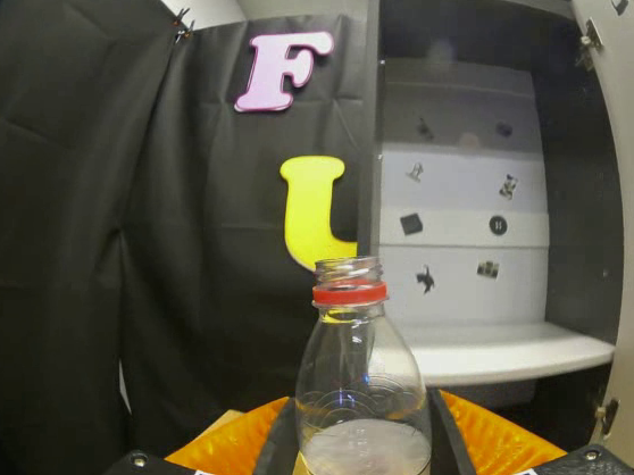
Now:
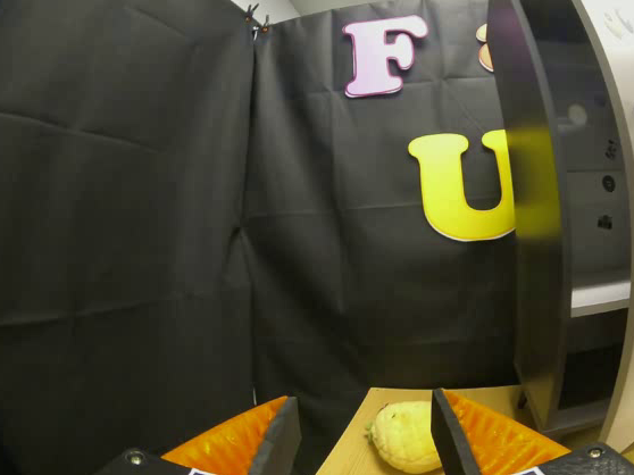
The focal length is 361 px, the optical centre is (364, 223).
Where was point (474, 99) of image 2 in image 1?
[358, 122]
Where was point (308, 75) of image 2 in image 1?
[207, 85]
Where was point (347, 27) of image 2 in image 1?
[255, 39]
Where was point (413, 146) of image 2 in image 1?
[285, 166]
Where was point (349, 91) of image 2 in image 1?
[238, 104]
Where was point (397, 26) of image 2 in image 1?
[302, 41]
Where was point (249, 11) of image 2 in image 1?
[179, 15]
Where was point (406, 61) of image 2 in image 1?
[301, 78]
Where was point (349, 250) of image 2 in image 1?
[209, 267]
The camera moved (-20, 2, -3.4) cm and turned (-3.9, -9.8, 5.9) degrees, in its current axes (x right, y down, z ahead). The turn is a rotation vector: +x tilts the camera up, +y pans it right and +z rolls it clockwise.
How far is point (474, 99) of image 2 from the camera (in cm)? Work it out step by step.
Same point in image 1: (358, 122)
Lens distortion: too large to triangulate
Depth by eye ≈ 96.9 cm
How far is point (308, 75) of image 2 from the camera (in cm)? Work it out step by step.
Same point in image 1: (207, 85)
Lens distortion: too large to triangulate
Depth by eye ≈ 112.8 cm
